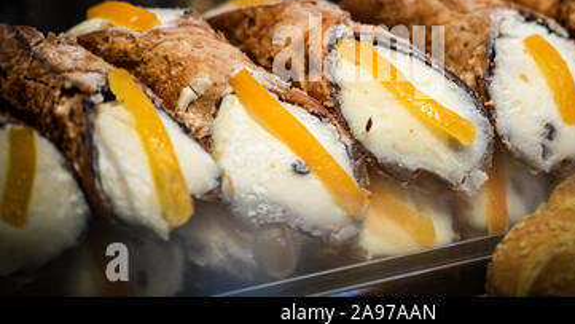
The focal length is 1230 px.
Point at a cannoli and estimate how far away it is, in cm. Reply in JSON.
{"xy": [494, 58], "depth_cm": 45.4}
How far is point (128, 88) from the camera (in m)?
0.41
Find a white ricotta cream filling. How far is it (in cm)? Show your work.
Position in the image: (410, 126)
Opposite edges: (328, 61), (485, 174)
Span in pixels = √((485 − 328)² + (174 − 61)²) = 193 px
Actual span ≈ 6.7 cm
Depth = focal length × actual span / span in pixels = 1230 × 6.7 / 193 = 42.7 cm
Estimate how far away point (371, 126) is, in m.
0.43
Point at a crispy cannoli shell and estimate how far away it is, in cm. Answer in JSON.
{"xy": [567, 7], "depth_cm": 49.0}
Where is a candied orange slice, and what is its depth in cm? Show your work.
Position in the image: (155, 149)
Opposite edges: (121, 69), (185, 221)
Span in pixels = √((185 − 121)² + (221 − 69)²) = 165 px
Actual span ≈ 5.3 cm
Depth = focal length × actual span / span in pixels = 1230 × 5.3 / 165 = 39.5 cm
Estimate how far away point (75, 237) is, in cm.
39.4
